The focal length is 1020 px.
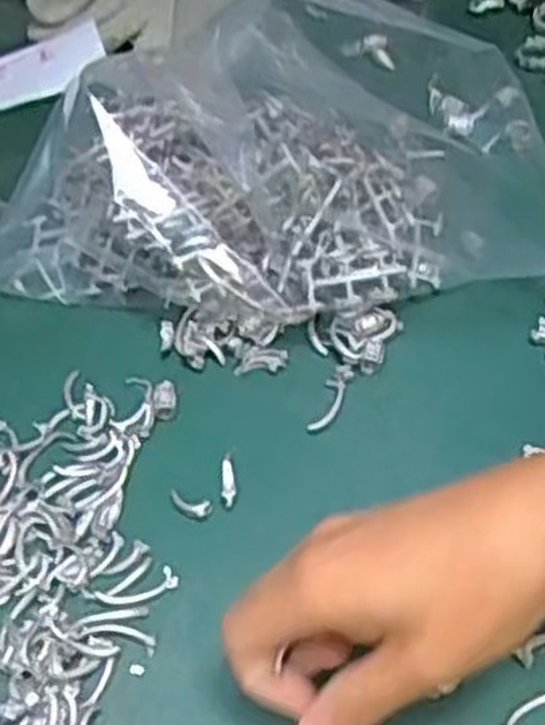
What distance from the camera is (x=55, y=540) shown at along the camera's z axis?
0.402 meters

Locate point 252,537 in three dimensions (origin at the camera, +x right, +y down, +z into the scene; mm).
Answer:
(-8, 69, 398)

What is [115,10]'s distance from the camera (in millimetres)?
653

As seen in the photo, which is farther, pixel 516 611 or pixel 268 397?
pixel 268 397

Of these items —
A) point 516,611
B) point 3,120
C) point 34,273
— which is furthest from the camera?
point 3,120

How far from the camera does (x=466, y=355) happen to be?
454mm

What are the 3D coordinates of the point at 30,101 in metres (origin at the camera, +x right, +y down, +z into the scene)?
(-0.136, -0.146, 0.606)

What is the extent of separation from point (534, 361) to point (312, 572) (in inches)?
7.57

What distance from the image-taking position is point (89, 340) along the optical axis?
1.557 feet

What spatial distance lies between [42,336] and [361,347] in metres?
0.149

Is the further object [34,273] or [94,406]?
[34,273]

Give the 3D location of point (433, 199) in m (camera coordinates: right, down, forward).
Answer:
(0.081, -0.081, 0.515)

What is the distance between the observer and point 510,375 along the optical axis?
446mm

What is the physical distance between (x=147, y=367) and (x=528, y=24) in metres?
0.326

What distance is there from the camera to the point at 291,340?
465 millimetres

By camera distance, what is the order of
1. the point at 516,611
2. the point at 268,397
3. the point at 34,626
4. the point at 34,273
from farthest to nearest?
1. the point at 34,273
2. the point at 268,397
3. the point at 34,626
4. the point at 516,611

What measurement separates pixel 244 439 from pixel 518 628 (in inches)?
6.72

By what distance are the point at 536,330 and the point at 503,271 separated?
0.109ft

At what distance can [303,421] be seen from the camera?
0.430 metres

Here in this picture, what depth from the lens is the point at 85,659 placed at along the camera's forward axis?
0.364m

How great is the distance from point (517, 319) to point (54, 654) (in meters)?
0.246

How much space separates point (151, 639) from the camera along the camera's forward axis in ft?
1.218

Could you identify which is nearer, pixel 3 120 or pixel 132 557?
pixel 132 557
